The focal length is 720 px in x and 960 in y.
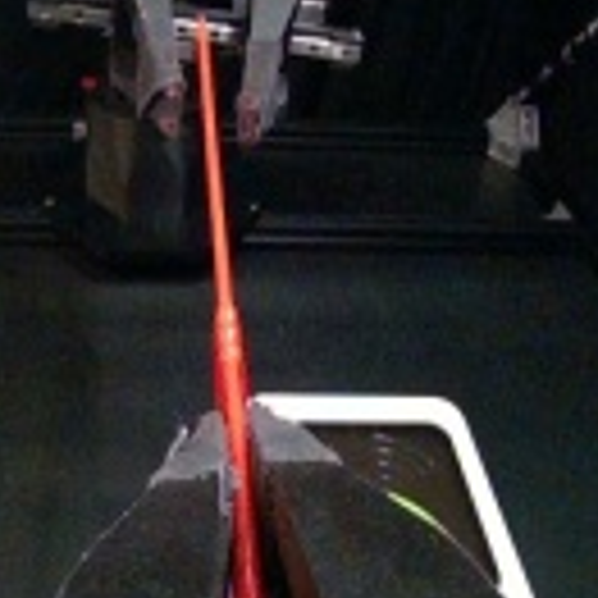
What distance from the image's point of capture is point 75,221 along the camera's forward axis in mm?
584

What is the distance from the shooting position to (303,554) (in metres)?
0.089

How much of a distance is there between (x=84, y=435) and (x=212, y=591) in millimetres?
392

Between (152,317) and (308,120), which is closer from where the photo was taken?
(152,317)

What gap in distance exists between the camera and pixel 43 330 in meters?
0.517

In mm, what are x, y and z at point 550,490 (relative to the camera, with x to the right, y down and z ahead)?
(162, 94, 484)

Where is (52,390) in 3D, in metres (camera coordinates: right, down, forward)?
(-0.169, 0.047, 0.476)

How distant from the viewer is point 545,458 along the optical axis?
0.503 metres

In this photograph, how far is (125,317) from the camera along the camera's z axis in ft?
1.773

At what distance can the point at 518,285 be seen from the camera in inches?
25.48

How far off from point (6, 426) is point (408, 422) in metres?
0.265

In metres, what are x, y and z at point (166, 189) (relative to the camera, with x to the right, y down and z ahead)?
(-0.099, -0.061, 0.536)

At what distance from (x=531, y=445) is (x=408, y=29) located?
1.142 feet

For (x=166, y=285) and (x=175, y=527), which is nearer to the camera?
(x=175, y=527)

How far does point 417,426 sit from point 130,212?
245mm

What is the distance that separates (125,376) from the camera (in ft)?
1.626

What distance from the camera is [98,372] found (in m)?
0.494

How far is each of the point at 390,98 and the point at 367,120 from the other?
2.8 centimetres

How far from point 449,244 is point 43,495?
0.394m

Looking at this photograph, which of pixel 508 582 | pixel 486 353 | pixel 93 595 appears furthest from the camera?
pixel 486 353

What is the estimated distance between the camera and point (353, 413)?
1.591ft

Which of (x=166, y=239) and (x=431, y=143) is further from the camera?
(x=431, y=143)

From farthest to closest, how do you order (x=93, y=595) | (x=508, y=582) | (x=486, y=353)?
(x=486, y=353)
(x=508, y=582)
(x=93, y=595)
